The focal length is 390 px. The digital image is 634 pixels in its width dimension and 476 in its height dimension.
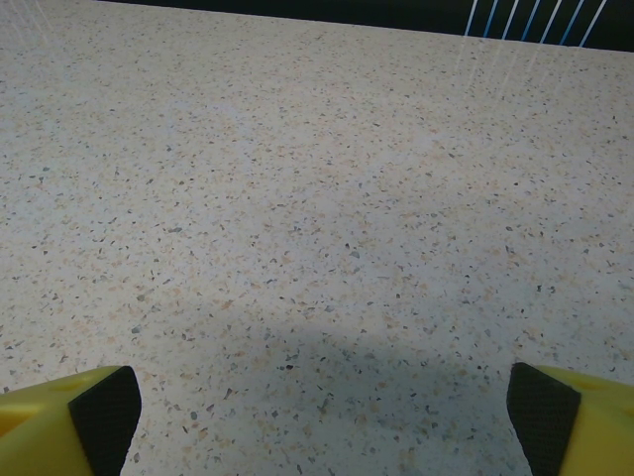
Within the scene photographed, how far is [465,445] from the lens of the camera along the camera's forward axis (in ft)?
0.497

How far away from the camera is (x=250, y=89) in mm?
308

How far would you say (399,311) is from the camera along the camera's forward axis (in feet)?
0.616

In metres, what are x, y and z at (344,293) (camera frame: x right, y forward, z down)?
(0.013, 0.194, 0.025)

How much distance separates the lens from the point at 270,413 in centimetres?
15.9

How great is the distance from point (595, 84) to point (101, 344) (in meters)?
0.401

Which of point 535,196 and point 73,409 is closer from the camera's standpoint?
point 73,409

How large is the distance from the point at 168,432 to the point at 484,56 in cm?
37.5

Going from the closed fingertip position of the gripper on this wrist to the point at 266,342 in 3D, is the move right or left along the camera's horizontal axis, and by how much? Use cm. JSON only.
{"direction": "left", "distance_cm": 2.5}

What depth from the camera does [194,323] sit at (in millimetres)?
183

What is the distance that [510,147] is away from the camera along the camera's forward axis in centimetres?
26.6

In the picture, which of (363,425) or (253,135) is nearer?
(363,425)

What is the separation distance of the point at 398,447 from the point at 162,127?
0.251 meters

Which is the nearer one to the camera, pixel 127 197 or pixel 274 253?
pixel 274 253

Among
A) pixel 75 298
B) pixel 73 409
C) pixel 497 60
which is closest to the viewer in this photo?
pixel 73 409

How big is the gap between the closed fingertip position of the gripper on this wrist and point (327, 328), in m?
0.089

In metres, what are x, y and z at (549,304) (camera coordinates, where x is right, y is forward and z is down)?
(0.114, 0.190, 0.031)

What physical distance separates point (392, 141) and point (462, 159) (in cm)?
4.8

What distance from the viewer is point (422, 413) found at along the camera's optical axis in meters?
0.159

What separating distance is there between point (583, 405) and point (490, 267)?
14.3 centimetres

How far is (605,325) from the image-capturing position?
7.23 inches

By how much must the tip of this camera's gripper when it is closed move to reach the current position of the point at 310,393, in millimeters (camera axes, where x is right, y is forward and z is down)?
(-5, 71, 29)

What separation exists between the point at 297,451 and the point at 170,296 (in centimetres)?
9.5

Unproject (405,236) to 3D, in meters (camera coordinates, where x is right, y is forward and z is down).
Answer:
(0.049, 0.216, -0.003)

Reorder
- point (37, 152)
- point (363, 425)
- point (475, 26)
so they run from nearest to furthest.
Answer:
point (363, 425) → point (37, 152) → point (475, 26)

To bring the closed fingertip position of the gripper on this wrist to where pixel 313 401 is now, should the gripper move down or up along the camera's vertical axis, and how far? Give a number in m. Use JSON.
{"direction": "down", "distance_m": 0.032}

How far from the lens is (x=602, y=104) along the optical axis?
0.984ft
